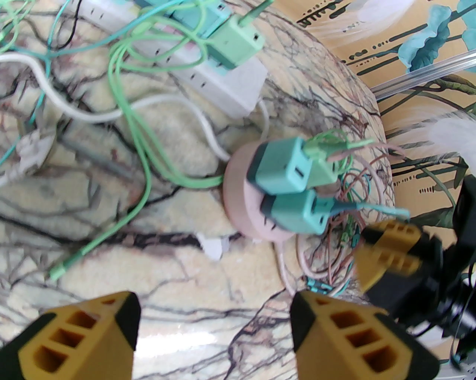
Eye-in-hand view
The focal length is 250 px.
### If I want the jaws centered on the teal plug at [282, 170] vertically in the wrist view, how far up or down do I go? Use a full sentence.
The up/down offset of the teal plug at [282, 170] from the tool axis, in the tool frame, is 0.010 meters up.

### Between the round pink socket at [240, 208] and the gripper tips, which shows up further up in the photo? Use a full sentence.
In the photo, the round pink socket at [240, 208] appears further up.

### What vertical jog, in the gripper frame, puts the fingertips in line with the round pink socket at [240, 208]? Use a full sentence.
The TCP, moving up or down in the gripper's frame to center on the round pink socket at [240, 208], needs to go 0.033 meters down.

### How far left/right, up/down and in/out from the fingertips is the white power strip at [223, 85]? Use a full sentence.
Reaching the white power strip at [223, 85] means the fingers travel 0.019 meters to the right, 0.063 meters up and 0.177 meters forward.

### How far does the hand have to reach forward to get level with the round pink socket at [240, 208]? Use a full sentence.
The forward distance from the fingertips along the gripper's axis to the round pink socket at [240, 208] is 0.115 meters.

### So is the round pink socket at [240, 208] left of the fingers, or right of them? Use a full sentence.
For alignment with the round pink socket at [240, 208], the direction of travel is right.

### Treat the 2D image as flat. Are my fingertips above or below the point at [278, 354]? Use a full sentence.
In the 2D image, the fingertips are above the point at [278, 354].

